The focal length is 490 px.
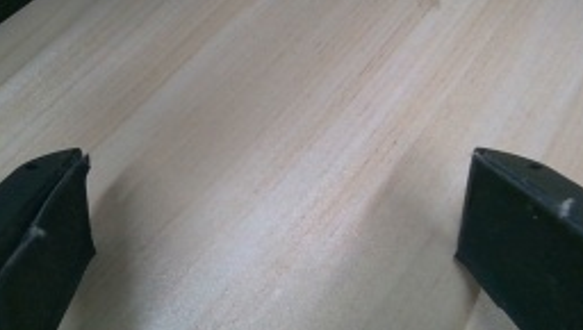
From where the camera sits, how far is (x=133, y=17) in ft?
0.420

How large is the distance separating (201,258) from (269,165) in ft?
0.087

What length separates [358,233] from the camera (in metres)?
0.109

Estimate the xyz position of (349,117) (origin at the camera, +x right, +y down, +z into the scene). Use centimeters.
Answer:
(1.4, -1.2, 12.2)

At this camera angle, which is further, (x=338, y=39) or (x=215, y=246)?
(x=338, y=39)

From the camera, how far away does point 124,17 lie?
12.8 centimetres

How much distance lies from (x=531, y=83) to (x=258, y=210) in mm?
78

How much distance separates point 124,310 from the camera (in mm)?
95

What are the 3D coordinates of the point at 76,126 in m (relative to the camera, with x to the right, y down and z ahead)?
(-0.051, -0.009, 0.111)

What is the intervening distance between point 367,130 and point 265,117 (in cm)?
2.4

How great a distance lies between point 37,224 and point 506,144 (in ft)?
0.341

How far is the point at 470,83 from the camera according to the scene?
0.130 m

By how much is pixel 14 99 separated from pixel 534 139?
125mm

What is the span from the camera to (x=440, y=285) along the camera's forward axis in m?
0.106

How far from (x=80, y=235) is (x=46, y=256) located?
0.014m

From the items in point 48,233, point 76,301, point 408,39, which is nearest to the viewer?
point 48,233

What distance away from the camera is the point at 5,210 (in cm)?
6.3

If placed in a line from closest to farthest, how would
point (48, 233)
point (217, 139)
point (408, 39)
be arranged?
1. point (48, 233)
2. point (217, 139)
3. point (408, 39)

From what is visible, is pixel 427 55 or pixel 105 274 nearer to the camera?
pixel 105 274

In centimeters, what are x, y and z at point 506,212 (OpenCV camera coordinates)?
(3.4, 0.7, 8.3)

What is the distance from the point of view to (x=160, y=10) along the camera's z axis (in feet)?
0.427

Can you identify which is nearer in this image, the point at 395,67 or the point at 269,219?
the point at 269,219

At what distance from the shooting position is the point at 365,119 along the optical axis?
12.2cm
